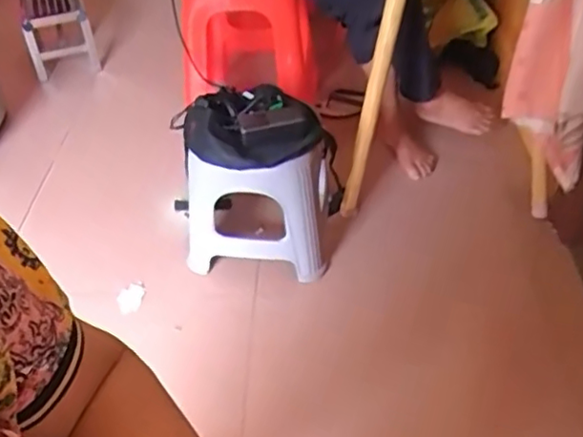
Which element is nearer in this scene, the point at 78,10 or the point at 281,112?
the point at 281,112

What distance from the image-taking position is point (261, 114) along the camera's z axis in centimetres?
125.5

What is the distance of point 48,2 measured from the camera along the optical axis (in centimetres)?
185.0

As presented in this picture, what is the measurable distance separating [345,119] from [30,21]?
38.17 inches

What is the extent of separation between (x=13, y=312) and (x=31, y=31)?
1769 mm

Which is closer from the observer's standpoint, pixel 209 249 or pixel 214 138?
pixel 214 138

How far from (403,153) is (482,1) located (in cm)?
57.0

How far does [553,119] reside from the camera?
1218mm

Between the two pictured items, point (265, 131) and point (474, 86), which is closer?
point (265, 131)

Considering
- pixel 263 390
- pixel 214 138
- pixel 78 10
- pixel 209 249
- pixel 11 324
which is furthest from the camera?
pixel 78 10

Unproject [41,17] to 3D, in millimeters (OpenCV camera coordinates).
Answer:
(-739, -594, 1804)

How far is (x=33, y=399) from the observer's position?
0.907ft

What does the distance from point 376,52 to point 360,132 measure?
18.4 cm

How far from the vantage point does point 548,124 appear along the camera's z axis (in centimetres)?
126.2

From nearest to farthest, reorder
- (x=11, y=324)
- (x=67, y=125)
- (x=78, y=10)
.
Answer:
(x=11, y=324) → (x=78, y=10) → (x=67, y=125)

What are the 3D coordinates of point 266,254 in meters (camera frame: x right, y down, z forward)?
(-0.053, 0.076, 1.319)

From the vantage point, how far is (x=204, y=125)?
3.907ft

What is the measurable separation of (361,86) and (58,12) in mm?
954

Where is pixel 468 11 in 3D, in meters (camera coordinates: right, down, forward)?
(0.532, -0.620, 1.884)

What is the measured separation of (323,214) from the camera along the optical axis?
1.520 metres

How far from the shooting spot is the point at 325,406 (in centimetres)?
143.4

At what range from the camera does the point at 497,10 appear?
71.21 inches

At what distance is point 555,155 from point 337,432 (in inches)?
30.79
